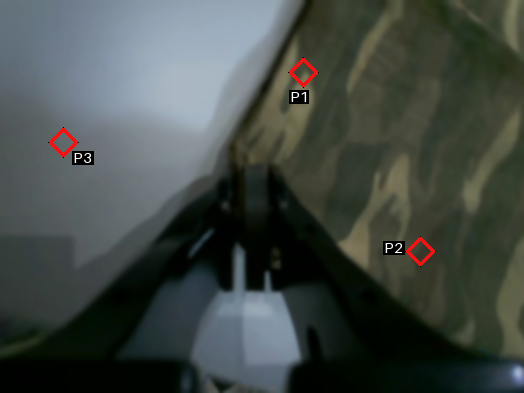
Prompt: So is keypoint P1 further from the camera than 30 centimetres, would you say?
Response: No

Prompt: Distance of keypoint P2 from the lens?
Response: I'd say 14.2 centimetres.

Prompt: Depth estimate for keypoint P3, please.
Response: Estimated at 11.5 centimetres.

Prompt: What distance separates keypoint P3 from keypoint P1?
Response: About 10.3 centimetres.

